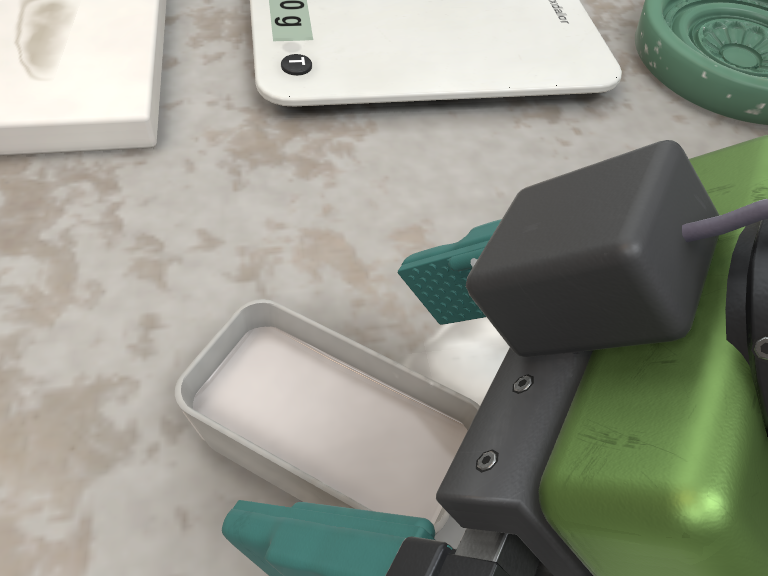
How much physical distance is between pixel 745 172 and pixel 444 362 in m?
0.17

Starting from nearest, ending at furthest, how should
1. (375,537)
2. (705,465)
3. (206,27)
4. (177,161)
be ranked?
(705,465)
(375,537)
(177,161)
(206,27)

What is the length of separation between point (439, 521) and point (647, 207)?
0.445ft

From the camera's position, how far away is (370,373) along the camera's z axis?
9.91 inches

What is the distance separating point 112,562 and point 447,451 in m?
0.12

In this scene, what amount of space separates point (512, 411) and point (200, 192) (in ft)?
0.85

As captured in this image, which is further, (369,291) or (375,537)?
(369,291)

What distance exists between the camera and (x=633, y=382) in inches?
4.25

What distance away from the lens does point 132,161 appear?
353mm

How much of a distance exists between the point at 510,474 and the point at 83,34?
377 millimetres

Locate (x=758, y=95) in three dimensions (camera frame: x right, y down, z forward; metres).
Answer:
(0.218, -0.112, 0.389)

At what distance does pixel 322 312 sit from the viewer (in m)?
0.30

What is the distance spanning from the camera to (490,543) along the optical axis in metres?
0.12

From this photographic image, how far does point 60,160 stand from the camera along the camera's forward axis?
0.35m

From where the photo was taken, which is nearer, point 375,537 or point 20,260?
point 375,537

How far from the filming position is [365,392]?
24.9 cm

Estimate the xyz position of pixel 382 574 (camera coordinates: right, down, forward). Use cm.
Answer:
(0.0, 5.4, 12.6)

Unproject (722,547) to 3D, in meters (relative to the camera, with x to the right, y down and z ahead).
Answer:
(0.044, 0.034, 0.088)

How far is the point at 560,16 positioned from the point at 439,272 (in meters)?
0.29

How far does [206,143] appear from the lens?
1.200 feet

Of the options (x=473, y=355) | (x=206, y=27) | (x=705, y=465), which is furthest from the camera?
(x=206, y=27)

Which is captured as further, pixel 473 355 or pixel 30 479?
pixel 473 355

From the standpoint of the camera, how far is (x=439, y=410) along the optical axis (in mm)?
246
